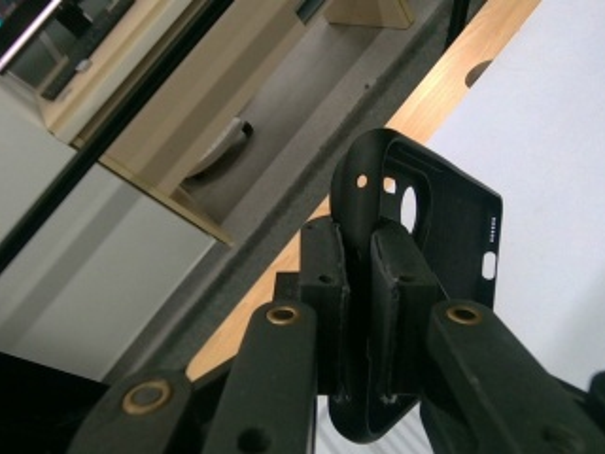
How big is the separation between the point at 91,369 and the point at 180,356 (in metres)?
0.33

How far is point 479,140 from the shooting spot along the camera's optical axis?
437 mm

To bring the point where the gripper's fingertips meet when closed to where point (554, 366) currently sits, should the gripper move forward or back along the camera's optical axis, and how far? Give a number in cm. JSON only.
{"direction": "forward", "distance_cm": 18.6}

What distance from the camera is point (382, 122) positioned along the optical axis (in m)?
1.49

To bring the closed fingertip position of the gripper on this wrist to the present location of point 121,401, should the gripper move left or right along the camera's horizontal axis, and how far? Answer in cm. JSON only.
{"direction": "left", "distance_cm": 3.6}

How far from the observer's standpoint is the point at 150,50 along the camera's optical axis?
117.1 centimetres

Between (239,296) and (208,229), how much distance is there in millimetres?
274

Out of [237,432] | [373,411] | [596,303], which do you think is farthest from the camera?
[596,303]

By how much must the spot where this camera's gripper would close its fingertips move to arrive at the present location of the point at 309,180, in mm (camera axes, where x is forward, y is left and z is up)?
(1450, -14, 183)

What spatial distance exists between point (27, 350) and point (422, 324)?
160.9 centimetres

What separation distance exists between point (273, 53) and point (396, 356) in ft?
4.90

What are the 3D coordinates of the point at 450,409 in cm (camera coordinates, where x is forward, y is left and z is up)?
(6.4, -2.3, -2.9)

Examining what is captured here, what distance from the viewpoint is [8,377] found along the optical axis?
3.585 ft

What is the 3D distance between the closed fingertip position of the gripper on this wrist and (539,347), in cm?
27.6

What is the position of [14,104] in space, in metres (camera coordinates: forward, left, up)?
(1.125, 0.789, 0.334)

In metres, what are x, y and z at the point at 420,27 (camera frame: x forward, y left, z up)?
(1.621, -0.471, 0.796)

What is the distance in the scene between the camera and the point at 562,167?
37.0 cm

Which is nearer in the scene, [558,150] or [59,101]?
[558,150]

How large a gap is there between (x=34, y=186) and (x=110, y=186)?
199 millimetres

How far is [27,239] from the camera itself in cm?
94.5

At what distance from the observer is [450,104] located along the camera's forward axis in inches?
20.24

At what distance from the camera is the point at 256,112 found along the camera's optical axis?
2.03 meters

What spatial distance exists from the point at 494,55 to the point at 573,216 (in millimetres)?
268

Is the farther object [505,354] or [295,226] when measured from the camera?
[295,226]

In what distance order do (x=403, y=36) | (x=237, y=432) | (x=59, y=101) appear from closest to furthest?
(x=237, y=432), (x=59, y=101), (x=403, y=36)

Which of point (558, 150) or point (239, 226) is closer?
point (558, 150)

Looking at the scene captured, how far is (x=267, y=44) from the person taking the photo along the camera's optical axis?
140.1 cm
